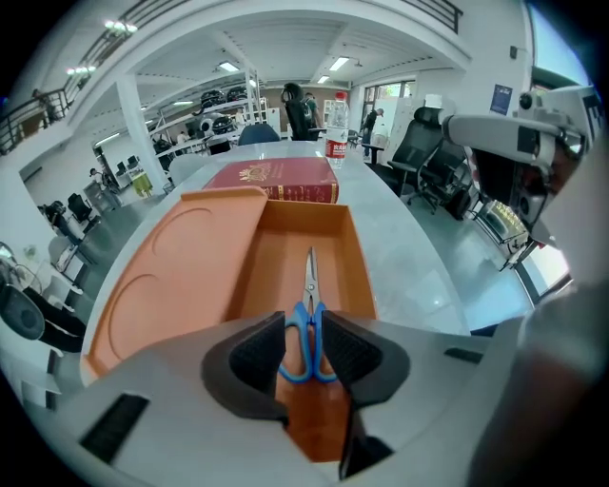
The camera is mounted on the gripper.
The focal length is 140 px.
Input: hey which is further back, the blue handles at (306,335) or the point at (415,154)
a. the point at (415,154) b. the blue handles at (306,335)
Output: a.
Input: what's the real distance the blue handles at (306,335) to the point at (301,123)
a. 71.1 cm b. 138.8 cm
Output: b.
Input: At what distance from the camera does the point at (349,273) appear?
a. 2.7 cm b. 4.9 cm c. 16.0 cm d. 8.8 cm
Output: c.
